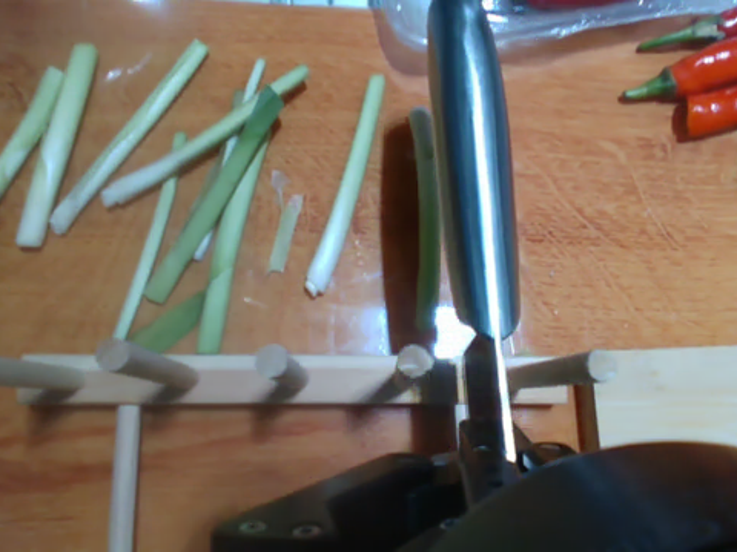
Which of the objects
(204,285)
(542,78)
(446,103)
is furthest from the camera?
(542,78)

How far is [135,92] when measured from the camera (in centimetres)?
30.9

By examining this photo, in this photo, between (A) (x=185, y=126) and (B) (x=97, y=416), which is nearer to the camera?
(B) (x=97, y=416)

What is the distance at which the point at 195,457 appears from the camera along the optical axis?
0.921ft

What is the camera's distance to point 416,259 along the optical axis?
0.982 ft

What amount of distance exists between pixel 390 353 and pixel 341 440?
4.1 cm

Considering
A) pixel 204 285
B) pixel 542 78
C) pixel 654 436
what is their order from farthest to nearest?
1. pixel 542 78
2. pixel 204 285
3. pixel 654 436

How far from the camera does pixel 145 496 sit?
0.277 metres

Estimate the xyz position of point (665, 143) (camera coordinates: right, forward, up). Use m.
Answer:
(0.134, 0.314, 0.060)

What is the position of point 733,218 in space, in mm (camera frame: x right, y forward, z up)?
(161, 308, 25)

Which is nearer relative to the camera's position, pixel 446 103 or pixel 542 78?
pixel 446 103

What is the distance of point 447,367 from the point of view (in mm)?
276

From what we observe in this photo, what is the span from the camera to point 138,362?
0.186 meters

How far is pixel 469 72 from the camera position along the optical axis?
0.182 m

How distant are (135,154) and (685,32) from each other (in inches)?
9.90

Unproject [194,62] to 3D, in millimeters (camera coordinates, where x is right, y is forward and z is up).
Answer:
(-77, 309, 95)

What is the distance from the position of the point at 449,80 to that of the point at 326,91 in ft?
0.458

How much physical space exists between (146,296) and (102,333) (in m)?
0.023

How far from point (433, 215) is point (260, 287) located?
8.0cm

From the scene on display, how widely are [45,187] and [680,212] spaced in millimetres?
275

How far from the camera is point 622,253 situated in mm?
303

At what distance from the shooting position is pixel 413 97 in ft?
1.033
